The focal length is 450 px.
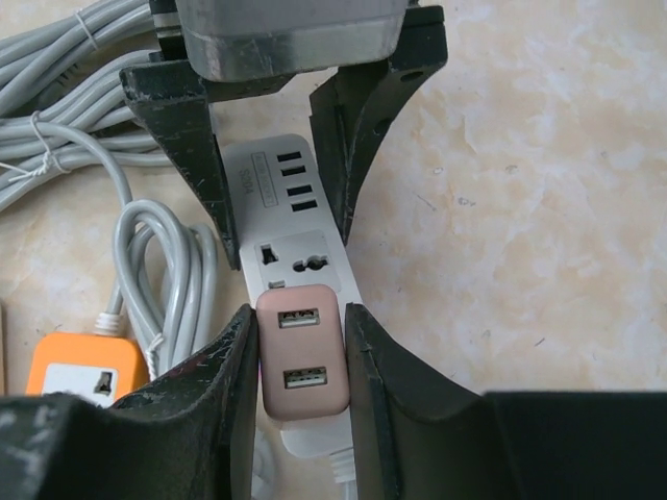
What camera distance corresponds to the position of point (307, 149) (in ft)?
0.76

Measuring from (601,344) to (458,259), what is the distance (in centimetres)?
9.5

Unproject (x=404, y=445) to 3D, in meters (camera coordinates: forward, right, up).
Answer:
(0.057, 0.009, -0.025)

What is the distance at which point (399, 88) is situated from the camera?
152 mm

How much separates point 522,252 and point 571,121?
0.316 feet

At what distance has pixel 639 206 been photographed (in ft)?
0.93

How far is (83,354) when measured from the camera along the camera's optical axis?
0.21 m

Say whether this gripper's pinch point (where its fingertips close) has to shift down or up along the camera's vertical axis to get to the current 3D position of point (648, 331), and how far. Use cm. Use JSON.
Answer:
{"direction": "down", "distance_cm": 2.6}

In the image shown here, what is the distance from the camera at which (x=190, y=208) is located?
259 mm

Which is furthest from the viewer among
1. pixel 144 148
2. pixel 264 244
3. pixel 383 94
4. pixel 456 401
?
pixel 144 148

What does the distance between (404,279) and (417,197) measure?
5.1cm

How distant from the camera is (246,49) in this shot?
80 millimetres

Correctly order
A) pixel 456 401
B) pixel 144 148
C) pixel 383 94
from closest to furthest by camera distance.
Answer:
pixel 456 401, pixel 383 94, pixel 144 148

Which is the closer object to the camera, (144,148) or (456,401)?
(456,401)

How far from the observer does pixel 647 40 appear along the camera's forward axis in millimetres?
311

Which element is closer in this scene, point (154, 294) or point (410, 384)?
point (410, 384)

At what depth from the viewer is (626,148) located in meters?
0.29

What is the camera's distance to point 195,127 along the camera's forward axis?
140 mm

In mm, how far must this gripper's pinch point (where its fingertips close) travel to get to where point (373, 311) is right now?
111

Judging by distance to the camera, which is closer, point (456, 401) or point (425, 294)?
point (456, 401)

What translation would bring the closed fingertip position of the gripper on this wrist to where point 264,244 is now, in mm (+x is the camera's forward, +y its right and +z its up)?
(64, -25, 24)

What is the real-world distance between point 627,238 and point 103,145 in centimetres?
30.8

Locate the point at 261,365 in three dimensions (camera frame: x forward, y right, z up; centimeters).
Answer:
(12.7, -2.1, -3.3)

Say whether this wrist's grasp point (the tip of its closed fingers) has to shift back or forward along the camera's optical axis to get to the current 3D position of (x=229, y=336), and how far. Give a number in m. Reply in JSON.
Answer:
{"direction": "back", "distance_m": 0.039}

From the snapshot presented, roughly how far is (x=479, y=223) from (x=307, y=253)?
0.12m

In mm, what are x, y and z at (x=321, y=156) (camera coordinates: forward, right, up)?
(217, -6, 45)

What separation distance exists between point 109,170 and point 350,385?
0.594 ft
